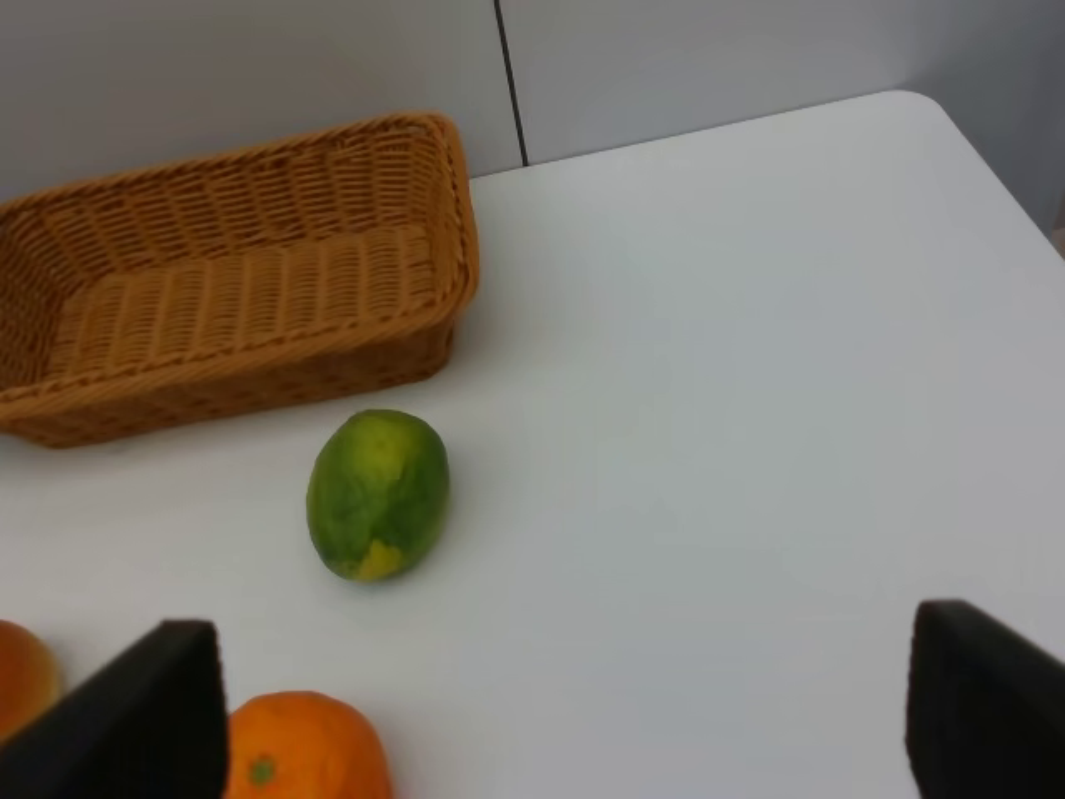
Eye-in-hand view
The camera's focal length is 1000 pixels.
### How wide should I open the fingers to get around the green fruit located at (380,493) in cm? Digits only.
6.4

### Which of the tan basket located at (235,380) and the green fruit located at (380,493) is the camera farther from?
tan basket

